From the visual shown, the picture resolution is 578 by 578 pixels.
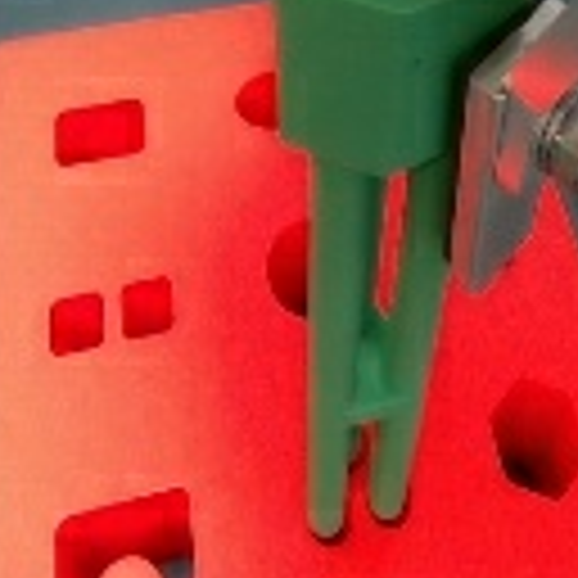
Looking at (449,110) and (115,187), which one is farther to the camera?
(115,187)

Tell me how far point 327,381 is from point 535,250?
0.14m

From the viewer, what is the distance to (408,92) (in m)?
0.12

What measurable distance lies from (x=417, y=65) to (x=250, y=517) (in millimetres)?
148

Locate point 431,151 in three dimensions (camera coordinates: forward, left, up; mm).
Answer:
(125, -26, 19)

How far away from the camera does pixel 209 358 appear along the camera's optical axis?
0.26 meters

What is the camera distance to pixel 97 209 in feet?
0.93

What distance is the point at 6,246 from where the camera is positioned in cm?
27.7

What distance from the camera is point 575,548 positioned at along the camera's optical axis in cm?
22.4

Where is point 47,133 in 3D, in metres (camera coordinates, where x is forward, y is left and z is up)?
(0.301, 0.098, 0.048)

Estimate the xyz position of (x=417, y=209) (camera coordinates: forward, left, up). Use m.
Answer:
(0.144, -0.027, 0.012)

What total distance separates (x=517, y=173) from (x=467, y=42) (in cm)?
1.9

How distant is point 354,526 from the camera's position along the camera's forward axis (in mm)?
229

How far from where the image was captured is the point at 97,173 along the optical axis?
29.2 cm

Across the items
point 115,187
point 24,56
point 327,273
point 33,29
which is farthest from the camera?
point 33,29

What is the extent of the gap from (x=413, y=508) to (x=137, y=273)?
121 mm

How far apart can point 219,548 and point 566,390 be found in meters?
0.13

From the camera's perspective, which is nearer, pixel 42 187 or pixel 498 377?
pixel 498 377

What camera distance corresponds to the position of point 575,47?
10.0 cm

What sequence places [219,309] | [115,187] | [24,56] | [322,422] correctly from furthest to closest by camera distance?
[24,56]
[115,187]
[219,309]
[322,422]

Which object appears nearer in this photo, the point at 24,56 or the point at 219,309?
the point at 219,309

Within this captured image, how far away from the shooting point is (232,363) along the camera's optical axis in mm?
255

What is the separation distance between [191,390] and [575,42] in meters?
0.18
